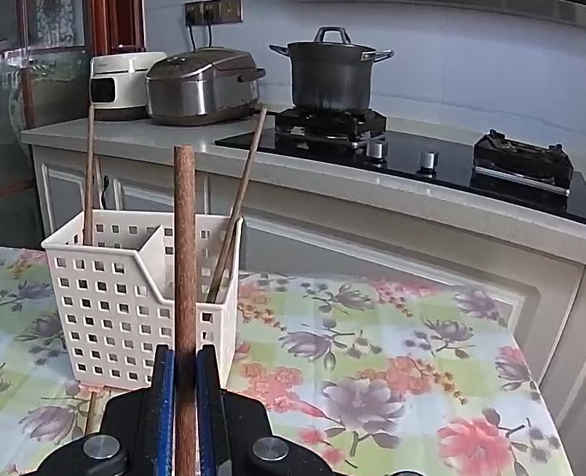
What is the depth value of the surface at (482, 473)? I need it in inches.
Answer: roughly 12.3 inches
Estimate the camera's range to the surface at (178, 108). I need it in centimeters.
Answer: roughly 116.4 centimeters
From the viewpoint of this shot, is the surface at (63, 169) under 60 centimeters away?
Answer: no
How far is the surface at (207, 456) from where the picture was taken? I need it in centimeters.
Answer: roughly 7.9 centimeters
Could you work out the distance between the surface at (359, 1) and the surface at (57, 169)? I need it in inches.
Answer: roughly 40.9 inches
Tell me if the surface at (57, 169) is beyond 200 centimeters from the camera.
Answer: no
